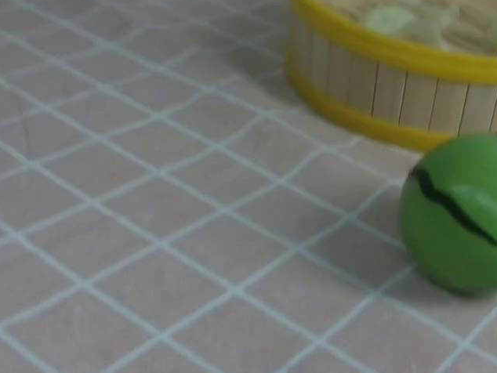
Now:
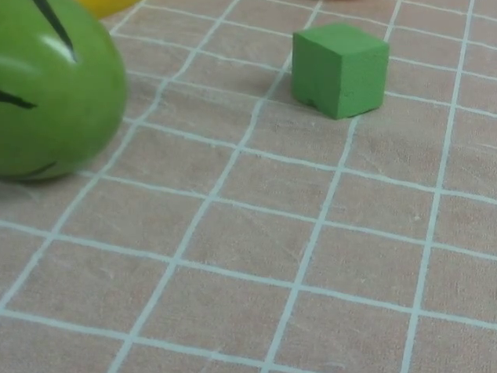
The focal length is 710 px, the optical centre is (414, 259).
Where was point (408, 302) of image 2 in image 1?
out of view
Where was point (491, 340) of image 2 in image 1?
out of view
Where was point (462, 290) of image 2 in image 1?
out of view
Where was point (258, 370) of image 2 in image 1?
out of view
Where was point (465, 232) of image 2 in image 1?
out of view
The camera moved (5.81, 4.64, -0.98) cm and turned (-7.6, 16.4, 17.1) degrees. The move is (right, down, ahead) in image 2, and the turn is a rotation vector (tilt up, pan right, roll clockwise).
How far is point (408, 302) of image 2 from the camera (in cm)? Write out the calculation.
Same point in image 1: out of view, so can't triangulate
Depth by eye ≈ 27.2 cm
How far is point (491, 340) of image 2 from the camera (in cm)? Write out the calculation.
Same point in image 1: out of view, so can't triangulate
Depth by eye ≈ 26.4 cm
